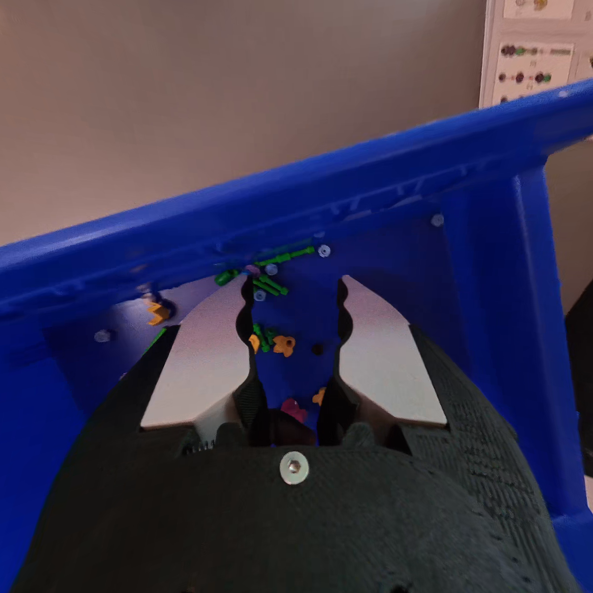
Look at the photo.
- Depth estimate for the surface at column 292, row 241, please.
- around 0.120 meters
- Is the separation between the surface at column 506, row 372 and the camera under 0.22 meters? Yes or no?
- yes
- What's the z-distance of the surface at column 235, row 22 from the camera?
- around 0.141 meters
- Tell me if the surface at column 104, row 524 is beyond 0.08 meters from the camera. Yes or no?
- no
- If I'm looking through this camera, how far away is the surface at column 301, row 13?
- around 0.142 meters
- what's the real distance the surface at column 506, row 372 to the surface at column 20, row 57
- around 0.329 meters
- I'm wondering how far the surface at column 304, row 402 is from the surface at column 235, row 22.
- around 0.234 meters
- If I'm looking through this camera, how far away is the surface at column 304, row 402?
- around 0.171 meters
